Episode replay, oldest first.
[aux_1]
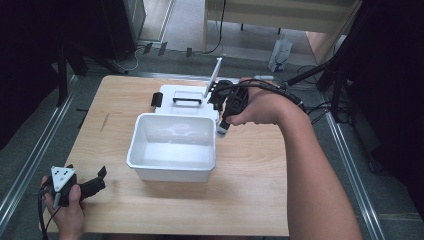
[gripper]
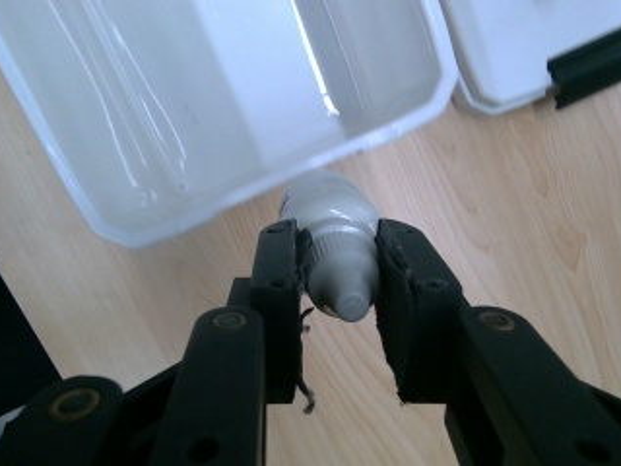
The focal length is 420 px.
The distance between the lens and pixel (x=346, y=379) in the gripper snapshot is 34.4 cm.
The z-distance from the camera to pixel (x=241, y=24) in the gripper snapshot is 29.0 cm.
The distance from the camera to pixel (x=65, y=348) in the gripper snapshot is 32.1 cm.
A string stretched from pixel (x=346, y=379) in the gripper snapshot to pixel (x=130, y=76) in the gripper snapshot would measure 28.0 cm.
